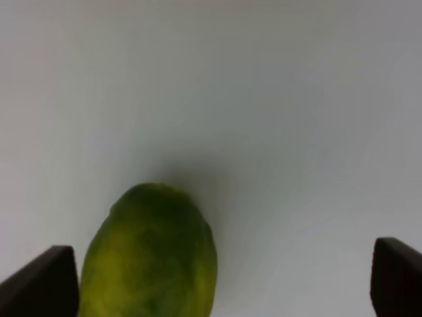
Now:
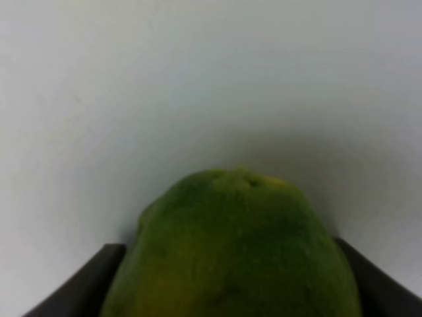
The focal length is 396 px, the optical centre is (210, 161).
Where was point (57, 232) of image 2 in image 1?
[48, 230]
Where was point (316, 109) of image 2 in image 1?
[192, 160]
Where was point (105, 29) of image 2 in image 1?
[82, 119]
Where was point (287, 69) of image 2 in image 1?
[176, 139]
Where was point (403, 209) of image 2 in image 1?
[243, 215]
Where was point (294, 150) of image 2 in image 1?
[183, 182]
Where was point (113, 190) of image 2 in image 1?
[82, 205]
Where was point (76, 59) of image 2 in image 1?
[66, 134]
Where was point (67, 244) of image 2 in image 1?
[54, 238]
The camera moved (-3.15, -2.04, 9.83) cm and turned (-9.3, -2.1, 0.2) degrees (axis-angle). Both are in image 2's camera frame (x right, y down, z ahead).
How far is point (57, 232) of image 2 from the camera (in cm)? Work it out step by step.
Same point in image 1: (48, 230)
Lens distortion: small
Corrected for the turn = (48, 230) rotated by (9.3, 2.1, -0.2) degrees = (67, 165)
Shift in y = 165 - 232 = -67 px
Pixels from centre = 165 - 161 = 4 px
Depth = (focal length × move down - pixels from centre × move ahead) / shift = (396 × (-2.04) - 4 × 9.83) / (-67) = (-807.84 - 39.32) / (-67) = -847.16 / (-67) = 12.6 cm
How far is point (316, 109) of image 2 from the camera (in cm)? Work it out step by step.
Same point in image 1: (192, 160)
Lens distortion: small
Corrected for the turn = (192, 160) rotated by (9.3, 2.1, -0.2) degrees = (206, 95)
Shift in x = 206 - 316 = -110 px
Pixels from centre = 206 - 210 = -4 px
Depth = (focal length × move right - pixels from centre × move ahead) / shift = (396 × (-3.15) - (-4) × 9.83) / (-110) = (-1247.4 - (-39.32)) / (-110) = -1208.08 / (-110) = 11.0 cm
